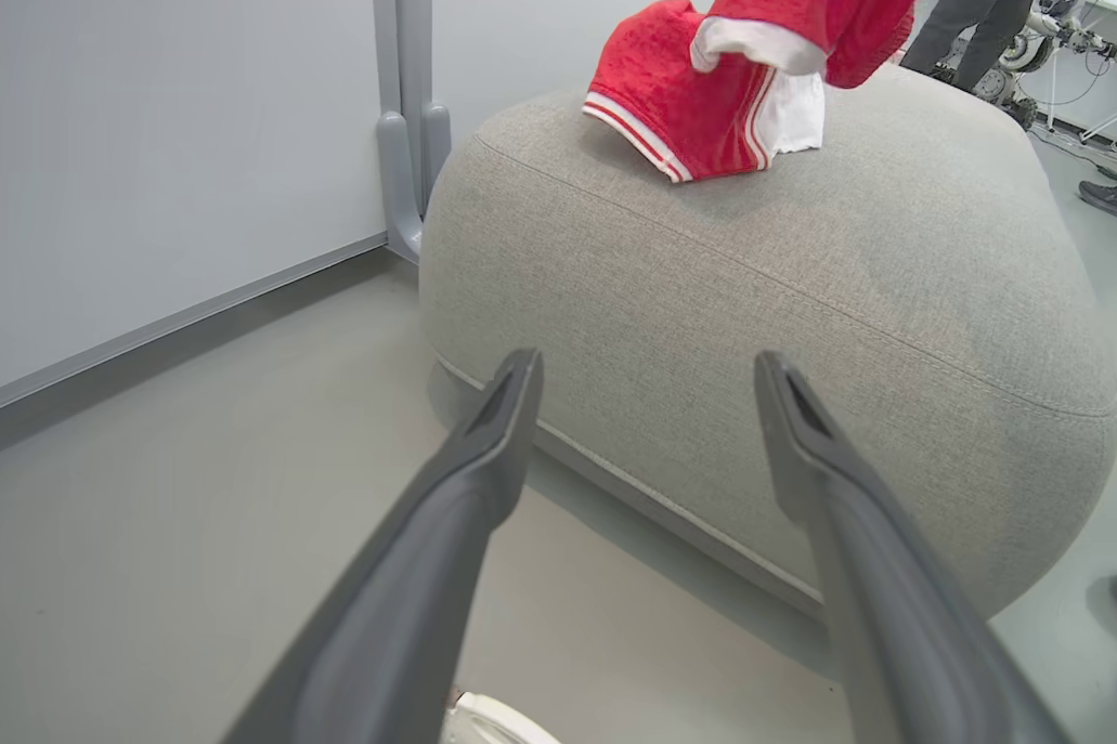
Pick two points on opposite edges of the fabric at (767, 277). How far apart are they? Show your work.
Actual size ≈ 49.4 cm
Edge pixels: (489, 121), (1109, 469)
Size in pixels = √((1109 − 489)² + (469 − 121)²) = 711 px
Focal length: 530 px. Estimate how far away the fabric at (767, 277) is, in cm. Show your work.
Distance = focal length × actual size ÷ size in pixels = 530 × 49.4 ÷ 711 = 36.8 cm
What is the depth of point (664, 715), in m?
0.412
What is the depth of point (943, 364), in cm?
31.4
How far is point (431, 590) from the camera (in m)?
0.061
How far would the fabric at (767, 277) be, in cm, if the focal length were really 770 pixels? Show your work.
Distance = focal length × actual size ÷ size in pixels = 770 × 49.4 ÷ 711 = 53.5 cm
